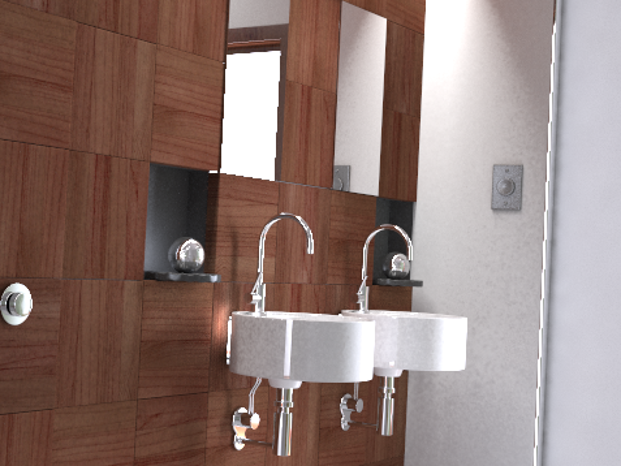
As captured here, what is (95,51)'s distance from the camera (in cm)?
194

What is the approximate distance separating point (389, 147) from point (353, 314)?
24 centimetres

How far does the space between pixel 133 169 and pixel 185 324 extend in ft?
0.91

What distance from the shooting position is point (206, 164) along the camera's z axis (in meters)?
1.81

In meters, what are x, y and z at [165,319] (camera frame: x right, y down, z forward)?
(-0.23, 0.14, 1.84)

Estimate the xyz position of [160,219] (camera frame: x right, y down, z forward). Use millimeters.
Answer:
(-242, -22, 1852)

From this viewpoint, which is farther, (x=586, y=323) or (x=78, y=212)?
(x=78, y=212)

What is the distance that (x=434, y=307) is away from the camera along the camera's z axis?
5.22ft

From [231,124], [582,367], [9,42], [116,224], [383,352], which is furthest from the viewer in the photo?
[9,42]

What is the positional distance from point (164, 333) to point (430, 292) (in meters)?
0.47

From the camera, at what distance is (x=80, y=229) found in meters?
1.94

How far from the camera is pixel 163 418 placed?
1.83m

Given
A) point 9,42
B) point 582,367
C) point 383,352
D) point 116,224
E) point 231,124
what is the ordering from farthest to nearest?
point 9,42
point 116,224
point 231,124
point 383,352
point 582,367

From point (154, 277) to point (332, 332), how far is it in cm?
34

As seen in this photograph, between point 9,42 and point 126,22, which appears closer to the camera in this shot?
point 126,22

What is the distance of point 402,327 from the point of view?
1616 mm

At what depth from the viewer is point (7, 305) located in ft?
6.66

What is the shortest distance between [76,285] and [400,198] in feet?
2.05

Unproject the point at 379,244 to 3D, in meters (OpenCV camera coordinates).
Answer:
(0.10, 0.02, 1.64)

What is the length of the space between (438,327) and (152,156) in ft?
1.87

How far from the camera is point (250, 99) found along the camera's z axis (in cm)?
177

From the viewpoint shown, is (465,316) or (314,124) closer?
(465,316)

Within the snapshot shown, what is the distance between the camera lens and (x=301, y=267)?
5.60ft
